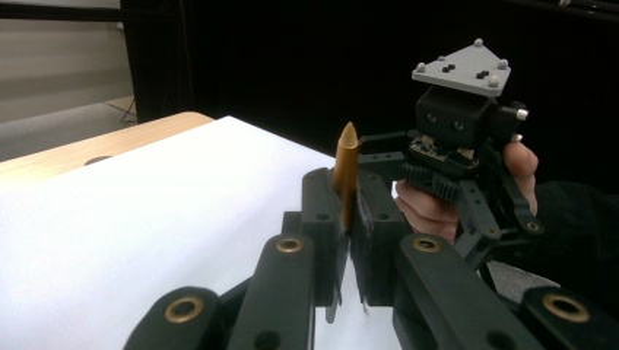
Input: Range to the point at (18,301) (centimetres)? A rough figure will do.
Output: roughly 25 centimetres
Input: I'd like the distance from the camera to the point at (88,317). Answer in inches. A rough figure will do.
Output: roughly 10 inches
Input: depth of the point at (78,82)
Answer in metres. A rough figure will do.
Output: roughly 1.42 metres
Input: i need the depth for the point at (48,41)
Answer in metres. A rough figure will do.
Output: roughly 1.27 metres
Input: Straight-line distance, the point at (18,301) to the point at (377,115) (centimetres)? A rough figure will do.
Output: roughly 97 centimetres
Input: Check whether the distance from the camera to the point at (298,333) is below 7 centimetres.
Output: yes
